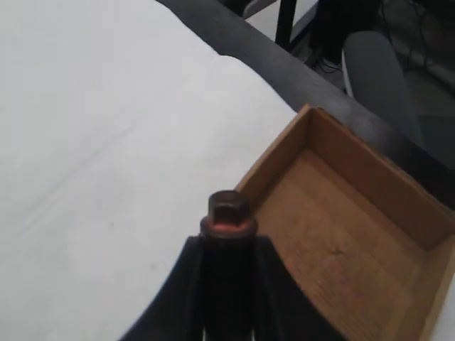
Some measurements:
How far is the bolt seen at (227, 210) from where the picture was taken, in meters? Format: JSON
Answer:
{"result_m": 0.108}
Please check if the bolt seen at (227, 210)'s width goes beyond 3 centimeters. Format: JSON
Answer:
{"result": false}
